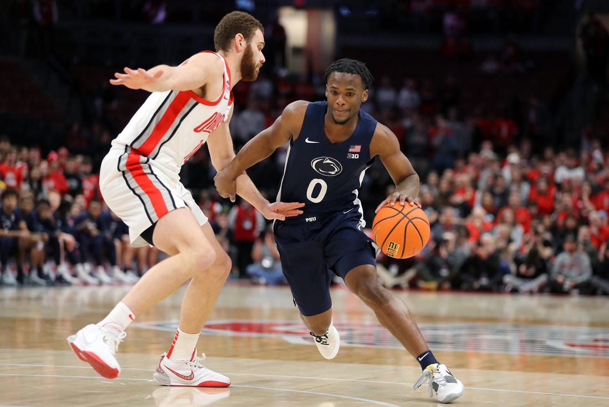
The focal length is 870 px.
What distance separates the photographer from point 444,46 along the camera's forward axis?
83.2 feet

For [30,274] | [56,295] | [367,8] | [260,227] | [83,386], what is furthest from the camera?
[367,8]

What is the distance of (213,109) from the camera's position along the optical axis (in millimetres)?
4828

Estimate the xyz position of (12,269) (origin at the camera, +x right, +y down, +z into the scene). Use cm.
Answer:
(-483, 109, 1445)

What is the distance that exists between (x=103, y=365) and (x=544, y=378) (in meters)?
2.77

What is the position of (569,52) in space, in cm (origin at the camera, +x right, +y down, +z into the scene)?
(770, -438, 2541)

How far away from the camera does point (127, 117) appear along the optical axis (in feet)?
72.4

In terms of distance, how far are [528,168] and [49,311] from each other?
11482mm

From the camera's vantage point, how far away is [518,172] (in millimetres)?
17141

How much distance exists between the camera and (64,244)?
1490 centimetres

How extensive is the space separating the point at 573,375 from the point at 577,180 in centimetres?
1145

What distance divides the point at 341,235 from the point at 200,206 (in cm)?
1201

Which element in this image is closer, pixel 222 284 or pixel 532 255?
pixel 222 284

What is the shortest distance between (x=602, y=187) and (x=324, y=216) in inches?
492

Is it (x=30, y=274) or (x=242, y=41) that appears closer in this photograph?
(x=242, y=41)

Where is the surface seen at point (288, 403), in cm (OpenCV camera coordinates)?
(-8, 98, 430)

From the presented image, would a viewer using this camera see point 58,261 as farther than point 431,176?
No

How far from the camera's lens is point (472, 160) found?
18250mm

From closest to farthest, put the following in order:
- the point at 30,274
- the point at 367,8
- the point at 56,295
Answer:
the point at 56,295
the point at 30,274
the point at 367,8

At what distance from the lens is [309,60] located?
81.0 ft

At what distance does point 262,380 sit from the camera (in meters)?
5.14

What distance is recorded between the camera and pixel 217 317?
9539 millimetres

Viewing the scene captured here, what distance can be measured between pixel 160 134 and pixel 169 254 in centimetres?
67
